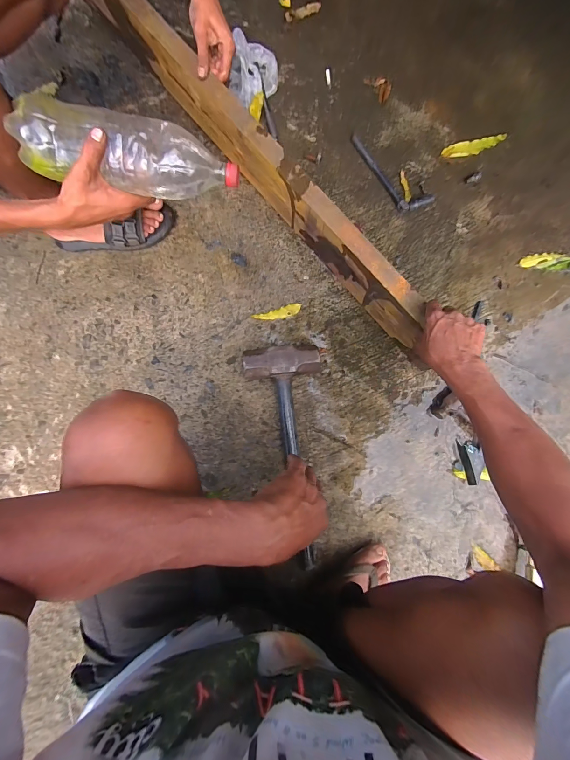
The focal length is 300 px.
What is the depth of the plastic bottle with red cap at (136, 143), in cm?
42.0
